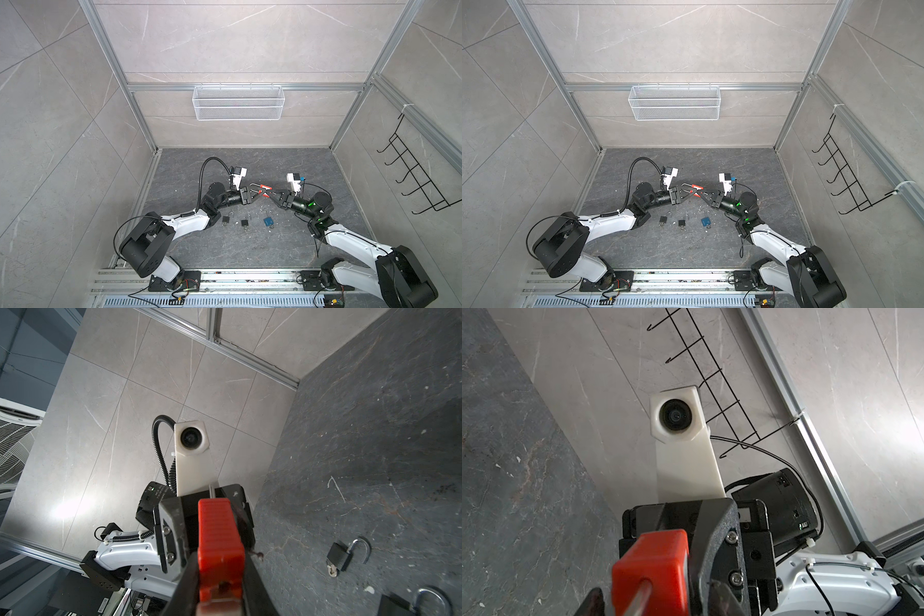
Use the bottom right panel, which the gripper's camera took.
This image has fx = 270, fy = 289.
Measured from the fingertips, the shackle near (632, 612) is 3 cm away.
